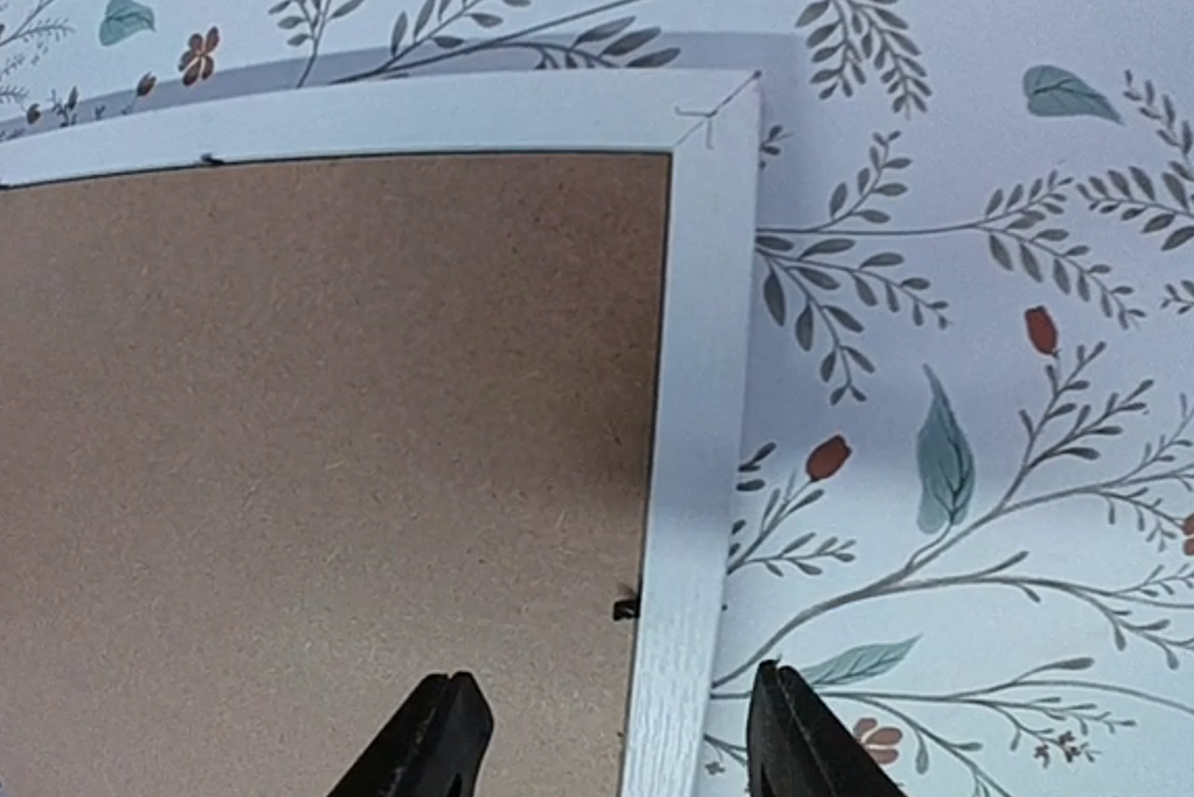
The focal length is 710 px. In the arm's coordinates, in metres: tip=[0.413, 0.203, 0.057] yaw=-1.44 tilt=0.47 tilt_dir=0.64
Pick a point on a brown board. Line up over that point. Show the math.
Brown board: pixel (292, 429)
Going straight down, the gripper lands at: (652, 612)
Gap right in the picture ≈ -0.082 m
Gap up in the picture ≈ 0.033 m
Picture right, in the arm's axes = (cos(yaw), sin(yaw)) = (cos(-1.44), sin(-1.44)) = (0.130, -0.991)
Picture up, in the arm's axes = (-sin(yaw), cos(yaw)) = (0.991, 0.130)
Move = gap right × picture right + gap up × picture up = -0.082 × (0.130, -0.991) + 0.033 × (0.991, 0.130) = (0.022, 0.086) m
Target = tip + move = (0.413, 0.203) + (0.022, 0.086) = (0.435, 0.289) m
Length of the move = √(0.022² + 0.086²) = 0.089 m
Lined up already (within 0.02 m)? 0.089 ≥ 0.02, so no
